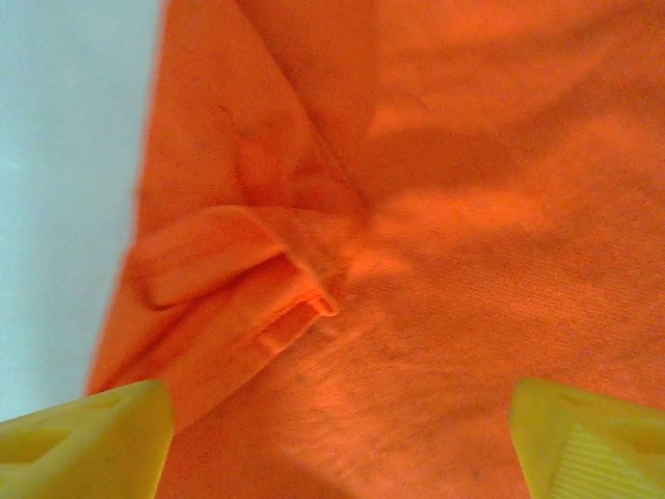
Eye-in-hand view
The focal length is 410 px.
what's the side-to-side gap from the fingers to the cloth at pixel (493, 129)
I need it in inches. Right by 2.3 inches.
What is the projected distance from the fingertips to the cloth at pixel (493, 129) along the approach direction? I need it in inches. Approx. 3.5 inches.
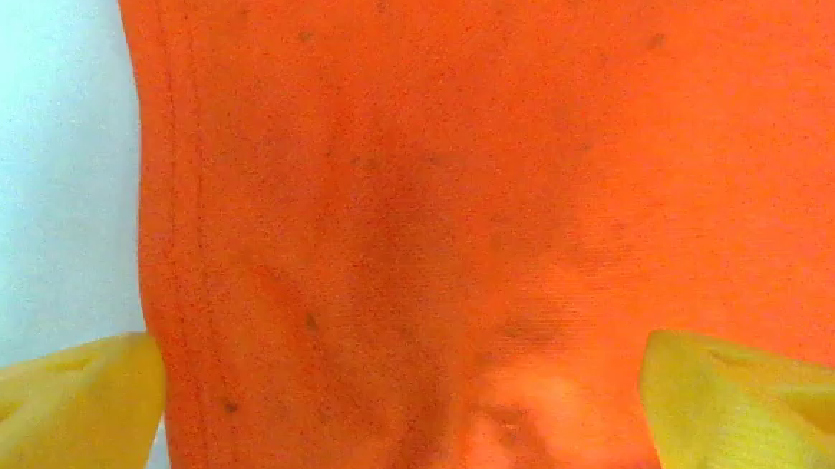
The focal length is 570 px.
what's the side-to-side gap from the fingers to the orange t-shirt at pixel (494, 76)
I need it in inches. Right by 1.0 inches.
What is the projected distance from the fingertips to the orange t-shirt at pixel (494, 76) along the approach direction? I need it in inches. Approx. 2.7 inches.
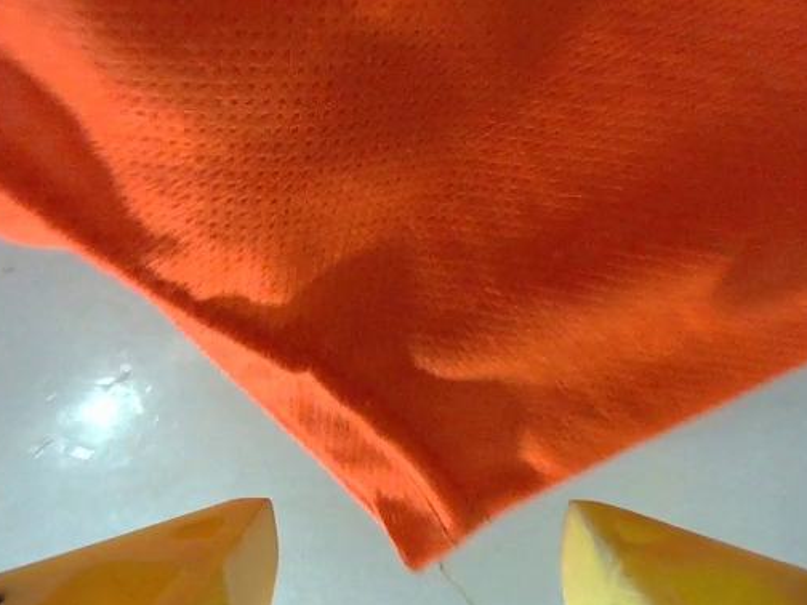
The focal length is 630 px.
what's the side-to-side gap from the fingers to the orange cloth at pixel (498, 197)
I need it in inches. Right by 0.4 inches.
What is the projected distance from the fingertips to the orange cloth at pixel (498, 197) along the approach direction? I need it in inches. Approx. 0.7 inches.
